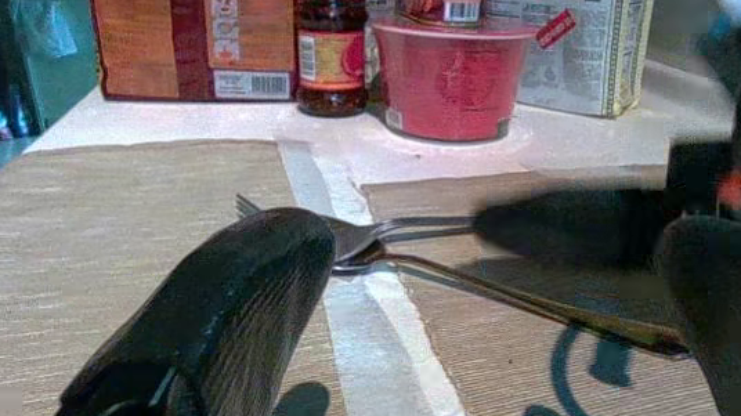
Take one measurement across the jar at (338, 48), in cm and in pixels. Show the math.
Real span ≈ 5.2 cm
Edge pixels: (299, 48), (364, 48)
Span in pixels = 364 − 299 = 65 px
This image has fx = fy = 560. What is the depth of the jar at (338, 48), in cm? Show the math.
Depth = focal length × real span ÷ span in pixels = 560 × 5.2 ÷ 65 = 44.8 cm
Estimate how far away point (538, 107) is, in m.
0.529
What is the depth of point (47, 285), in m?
0.224
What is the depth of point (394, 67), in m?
0.406
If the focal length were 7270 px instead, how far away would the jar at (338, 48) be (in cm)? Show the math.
Depth = focal length × real span ÷ span in pixels = 7270 × 5.2 ÷ 65 = 581.6 cm
